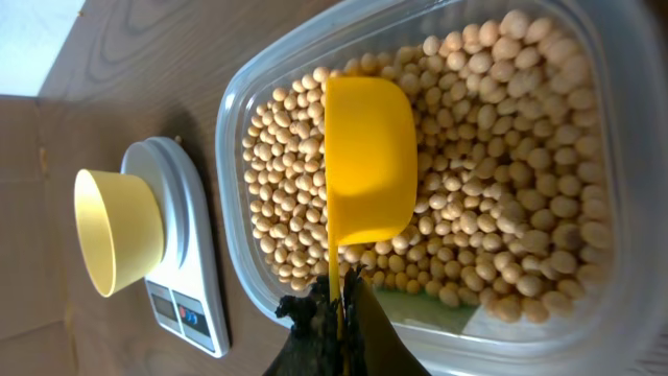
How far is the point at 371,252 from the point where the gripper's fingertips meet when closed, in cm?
5.3

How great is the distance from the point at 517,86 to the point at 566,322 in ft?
0.218

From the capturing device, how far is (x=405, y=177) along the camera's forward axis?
0.114m

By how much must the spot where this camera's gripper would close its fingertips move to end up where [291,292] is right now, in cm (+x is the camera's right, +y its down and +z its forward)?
(-1.8, 1.5, 6.3)

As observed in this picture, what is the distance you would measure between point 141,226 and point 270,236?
0.600ft

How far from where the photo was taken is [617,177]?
0.080m

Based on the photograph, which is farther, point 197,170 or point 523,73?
point 197,170

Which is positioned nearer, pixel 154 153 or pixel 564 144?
pixel 564 144

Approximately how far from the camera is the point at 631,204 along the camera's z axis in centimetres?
7.7

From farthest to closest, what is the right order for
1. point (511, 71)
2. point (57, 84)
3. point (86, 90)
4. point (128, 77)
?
1. point (57, 84)
2. point (86, 90)
3. point (128, 77)
4. point (511, 71)

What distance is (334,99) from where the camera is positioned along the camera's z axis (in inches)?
4.37

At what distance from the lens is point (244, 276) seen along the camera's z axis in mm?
163

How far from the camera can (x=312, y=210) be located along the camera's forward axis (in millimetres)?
156

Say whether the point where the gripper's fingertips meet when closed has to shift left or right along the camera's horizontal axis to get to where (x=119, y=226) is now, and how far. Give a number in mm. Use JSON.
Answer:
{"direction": "left", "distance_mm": 173}

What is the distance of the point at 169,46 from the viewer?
0.349 meters

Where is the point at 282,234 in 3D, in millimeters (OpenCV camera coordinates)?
(-23, 23, 161)

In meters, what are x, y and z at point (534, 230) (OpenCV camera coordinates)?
(0.062, 0.013, 0.102)

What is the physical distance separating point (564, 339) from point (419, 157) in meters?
0.071

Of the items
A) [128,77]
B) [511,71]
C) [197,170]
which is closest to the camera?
[511,71]

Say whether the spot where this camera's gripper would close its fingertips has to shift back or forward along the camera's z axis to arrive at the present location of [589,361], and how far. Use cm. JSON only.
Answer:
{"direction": "back", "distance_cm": 1.7}

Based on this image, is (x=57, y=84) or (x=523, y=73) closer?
(x=523, y=73)

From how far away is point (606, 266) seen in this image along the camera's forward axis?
83 mm

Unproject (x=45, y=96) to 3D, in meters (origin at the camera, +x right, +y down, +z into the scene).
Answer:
(-0.690, -0.217, 0.811)

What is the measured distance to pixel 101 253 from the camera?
13.81 inches

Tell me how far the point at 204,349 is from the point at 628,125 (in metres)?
0.377

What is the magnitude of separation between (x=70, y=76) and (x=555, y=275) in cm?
81.4

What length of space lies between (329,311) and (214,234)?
27.2cm
